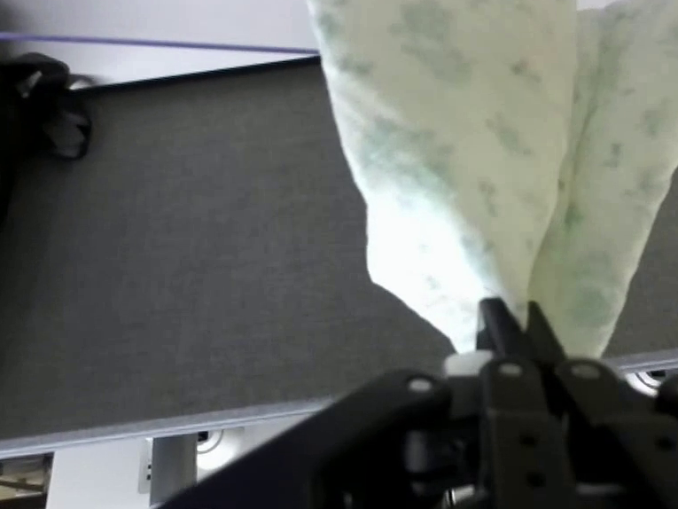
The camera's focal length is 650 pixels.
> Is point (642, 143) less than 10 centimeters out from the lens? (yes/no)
No.
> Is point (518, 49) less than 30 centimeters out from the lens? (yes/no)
Yes.
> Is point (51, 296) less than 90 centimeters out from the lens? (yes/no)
Yes.
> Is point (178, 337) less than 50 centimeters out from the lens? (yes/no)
No.
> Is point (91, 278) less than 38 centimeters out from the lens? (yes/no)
No.
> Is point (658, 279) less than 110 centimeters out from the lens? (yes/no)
Yes.
